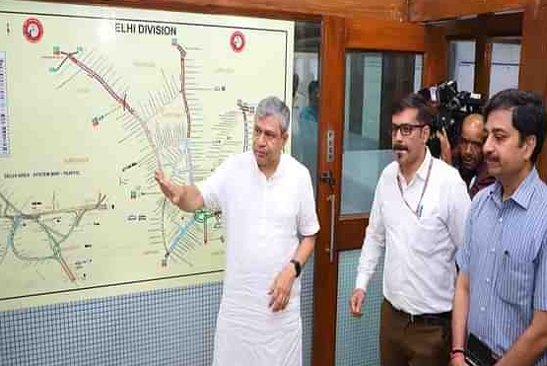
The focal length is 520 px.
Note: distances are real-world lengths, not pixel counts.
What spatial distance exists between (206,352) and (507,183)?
160cm

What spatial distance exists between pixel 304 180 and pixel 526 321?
96cm

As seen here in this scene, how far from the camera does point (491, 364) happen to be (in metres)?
1.58

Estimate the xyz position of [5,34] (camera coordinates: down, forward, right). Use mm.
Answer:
(-551, 1947, -992)

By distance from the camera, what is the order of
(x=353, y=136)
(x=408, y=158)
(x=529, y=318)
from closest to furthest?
(x=529, y=318)
(x=408, y=158)
(x=353, y=136)

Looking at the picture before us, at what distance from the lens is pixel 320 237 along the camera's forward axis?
256cm

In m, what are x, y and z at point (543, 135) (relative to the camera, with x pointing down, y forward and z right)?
(-0.13, 1.48, 0.77)

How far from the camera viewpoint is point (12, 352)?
214 cm

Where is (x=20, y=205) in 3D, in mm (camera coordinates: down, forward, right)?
(88, 2049, -982)

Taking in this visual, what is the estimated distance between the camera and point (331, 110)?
2.46 meters

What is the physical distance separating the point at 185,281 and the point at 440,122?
4.44 feet

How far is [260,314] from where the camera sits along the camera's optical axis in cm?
202

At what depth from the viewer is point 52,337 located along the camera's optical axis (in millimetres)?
2193

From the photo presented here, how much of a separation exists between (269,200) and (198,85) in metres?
0.65

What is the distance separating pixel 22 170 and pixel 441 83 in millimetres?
1986

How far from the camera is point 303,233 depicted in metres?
2.14

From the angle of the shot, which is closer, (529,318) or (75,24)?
(529,318)

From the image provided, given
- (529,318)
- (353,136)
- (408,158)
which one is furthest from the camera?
(353,136)

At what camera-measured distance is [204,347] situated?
2.49m

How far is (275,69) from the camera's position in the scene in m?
2.43

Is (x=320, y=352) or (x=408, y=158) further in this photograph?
(x=320, y=352)

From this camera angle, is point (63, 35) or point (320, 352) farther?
point (320, 352)

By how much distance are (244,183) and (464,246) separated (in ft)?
2.72
